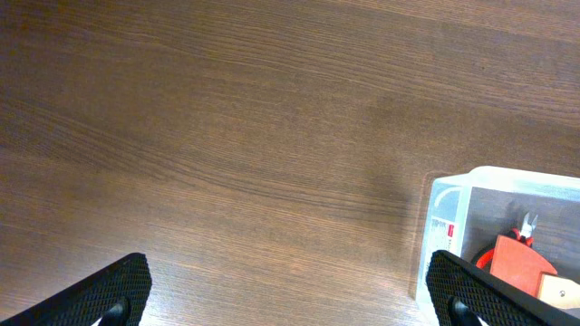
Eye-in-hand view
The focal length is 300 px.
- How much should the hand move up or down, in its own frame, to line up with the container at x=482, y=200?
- down 13.0 cm
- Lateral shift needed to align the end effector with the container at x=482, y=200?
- right 24.0 cm
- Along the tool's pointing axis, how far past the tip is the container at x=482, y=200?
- ~23.8 cm
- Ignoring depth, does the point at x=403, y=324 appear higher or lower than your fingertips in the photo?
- lower
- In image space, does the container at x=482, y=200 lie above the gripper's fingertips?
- yes
